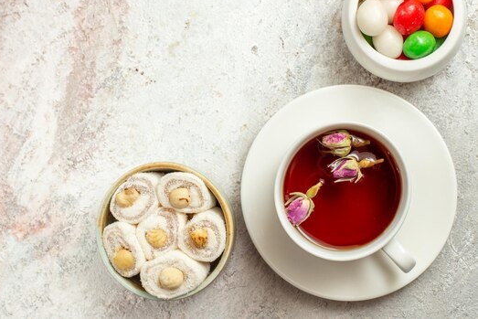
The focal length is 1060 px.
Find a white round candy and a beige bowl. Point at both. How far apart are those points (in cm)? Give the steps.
White round candy: pixel (371, 17), depth ~ 72.6 cm
Beige bowl: pixel (110, 218), depth ~ 75.4 cm
Gap in the image plane ~ 22.9 cm
Depth gap = 75.4 - 72.6 = 2.8 cm
Straight-line distance = sqrt(gap in the image plane**2 + depth gap**2) = sqrt(22.9**2 + 2.8**2) = 23.1 cm
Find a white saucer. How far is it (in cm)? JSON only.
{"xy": [420, 211], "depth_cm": 74.4}
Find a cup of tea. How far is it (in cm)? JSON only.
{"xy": [344, 193], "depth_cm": 72.0}
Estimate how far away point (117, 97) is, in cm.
80.5
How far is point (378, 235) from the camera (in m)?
0.713
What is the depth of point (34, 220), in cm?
81.4
